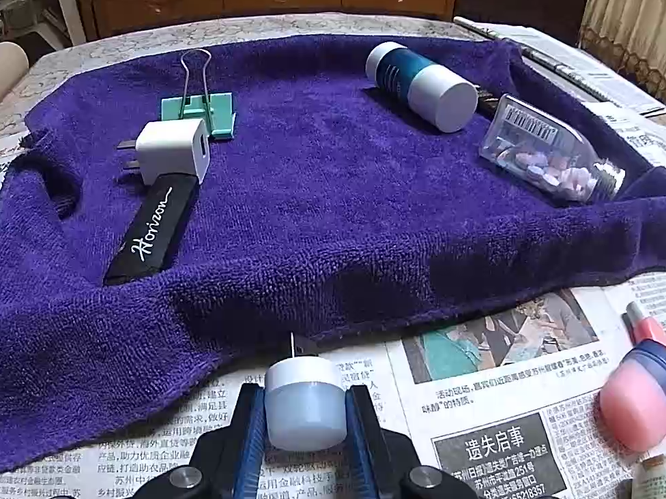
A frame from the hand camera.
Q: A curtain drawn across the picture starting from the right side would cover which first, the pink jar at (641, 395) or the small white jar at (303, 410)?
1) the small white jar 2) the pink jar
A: 2) the pink jar
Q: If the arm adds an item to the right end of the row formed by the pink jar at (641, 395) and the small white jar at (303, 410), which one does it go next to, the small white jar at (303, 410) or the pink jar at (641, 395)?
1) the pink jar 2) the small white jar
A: 1) the pink jar
